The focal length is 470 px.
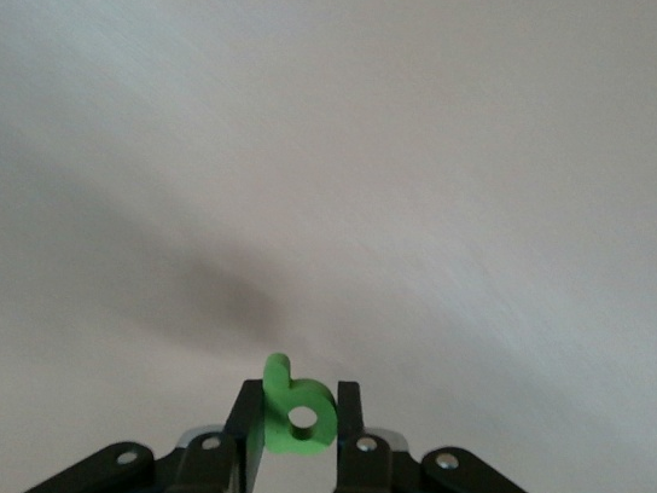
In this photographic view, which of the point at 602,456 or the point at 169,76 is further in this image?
the point at 602,456

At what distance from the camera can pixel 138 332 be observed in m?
0.197

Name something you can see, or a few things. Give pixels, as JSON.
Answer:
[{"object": "small green letter", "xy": [296, 410]}]

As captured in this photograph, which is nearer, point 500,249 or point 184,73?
point 184,73

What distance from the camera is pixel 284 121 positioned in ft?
0.626

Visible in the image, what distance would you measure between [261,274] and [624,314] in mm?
175

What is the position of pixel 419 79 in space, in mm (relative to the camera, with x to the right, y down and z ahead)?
(38, -70, 195)

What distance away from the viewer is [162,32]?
0.595ft

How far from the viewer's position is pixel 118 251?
191mm

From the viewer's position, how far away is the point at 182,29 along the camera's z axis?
18.2 centimetres

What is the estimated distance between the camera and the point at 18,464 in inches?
7.84

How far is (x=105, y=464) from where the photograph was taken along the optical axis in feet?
0.351

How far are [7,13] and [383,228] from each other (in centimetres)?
16.7

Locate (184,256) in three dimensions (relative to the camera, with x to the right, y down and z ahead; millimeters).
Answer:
(-60, 4, 194)

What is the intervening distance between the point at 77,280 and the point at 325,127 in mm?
120

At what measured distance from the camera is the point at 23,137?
182 millimetres

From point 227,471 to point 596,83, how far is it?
211 mm

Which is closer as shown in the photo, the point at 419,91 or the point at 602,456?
the point at 419,91
